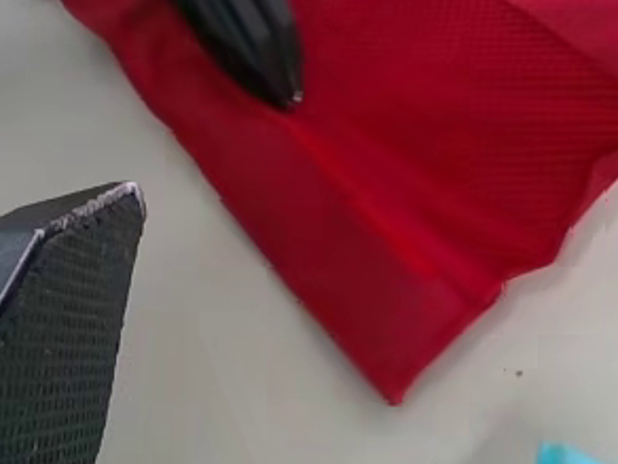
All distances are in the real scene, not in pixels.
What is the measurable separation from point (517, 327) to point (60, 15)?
8.06 inches

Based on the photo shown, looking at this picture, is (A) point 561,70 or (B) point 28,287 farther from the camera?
(A) point 561,70

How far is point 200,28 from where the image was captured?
30.0 centimetres

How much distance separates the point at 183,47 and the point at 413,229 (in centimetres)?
11.3

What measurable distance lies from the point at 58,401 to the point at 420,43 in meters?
0.27

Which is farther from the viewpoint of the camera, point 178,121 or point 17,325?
point 178,121

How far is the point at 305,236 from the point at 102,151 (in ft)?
0.25

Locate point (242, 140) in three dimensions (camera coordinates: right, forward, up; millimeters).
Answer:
(-23, 290, 33)

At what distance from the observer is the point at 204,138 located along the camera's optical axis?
11.47 inches

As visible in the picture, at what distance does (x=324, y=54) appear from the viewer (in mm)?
316

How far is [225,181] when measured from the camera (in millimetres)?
283

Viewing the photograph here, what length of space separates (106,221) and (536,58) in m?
0.26

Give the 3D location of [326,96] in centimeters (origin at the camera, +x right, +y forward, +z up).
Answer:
(0.7, 30.5, 5.1)

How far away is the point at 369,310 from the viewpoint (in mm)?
262

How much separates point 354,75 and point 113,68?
0.09 m

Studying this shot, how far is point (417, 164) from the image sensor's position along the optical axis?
291 mm

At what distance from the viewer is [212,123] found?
29.4 centimetres

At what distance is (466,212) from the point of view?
282mm

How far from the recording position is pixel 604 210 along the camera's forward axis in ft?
0.96

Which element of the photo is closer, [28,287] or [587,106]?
[28,287]

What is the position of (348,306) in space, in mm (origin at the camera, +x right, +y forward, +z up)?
(12, 263, -23)
